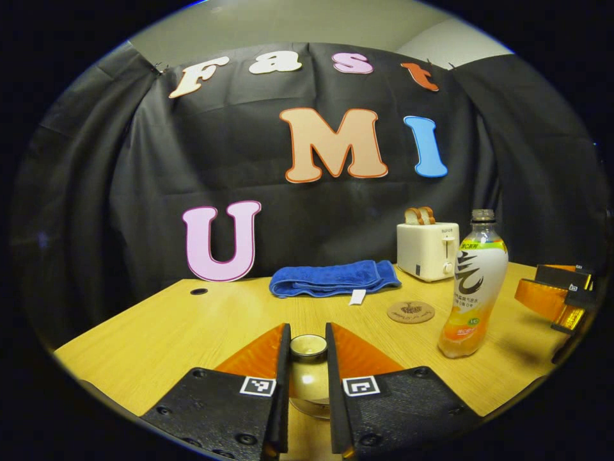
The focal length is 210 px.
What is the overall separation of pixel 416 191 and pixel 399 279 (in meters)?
0.378

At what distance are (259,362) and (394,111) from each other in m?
0.880

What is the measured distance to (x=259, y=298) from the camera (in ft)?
1.524

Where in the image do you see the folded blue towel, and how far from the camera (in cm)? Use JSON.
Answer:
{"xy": [334, 278], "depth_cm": 50.5}

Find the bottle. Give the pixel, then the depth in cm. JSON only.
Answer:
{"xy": [474, 288], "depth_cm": 14.0}

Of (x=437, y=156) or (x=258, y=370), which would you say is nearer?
(x=258, y=370)

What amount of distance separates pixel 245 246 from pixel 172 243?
30.0 centimetres

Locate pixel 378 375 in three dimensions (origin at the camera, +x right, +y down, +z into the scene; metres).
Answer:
(0.034, 0.079, 0.070)

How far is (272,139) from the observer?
0.615 metres

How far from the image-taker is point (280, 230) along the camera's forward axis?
2.186ft

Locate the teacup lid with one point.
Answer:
(308,346)

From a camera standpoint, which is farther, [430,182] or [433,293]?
[430,182]

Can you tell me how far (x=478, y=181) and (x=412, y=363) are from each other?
0.887 meters

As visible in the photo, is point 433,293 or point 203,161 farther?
point 203,161

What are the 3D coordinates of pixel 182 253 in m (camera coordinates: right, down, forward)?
(-0.453, 0.095, 0.644)

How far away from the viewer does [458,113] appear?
60.8 cm

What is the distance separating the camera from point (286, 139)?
61.4cm

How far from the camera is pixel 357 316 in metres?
0.332

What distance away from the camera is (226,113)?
0.603m

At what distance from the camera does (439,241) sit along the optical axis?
1.386ft

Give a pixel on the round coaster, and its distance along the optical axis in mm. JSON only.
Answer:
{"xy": [410, 312], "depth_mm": 307}
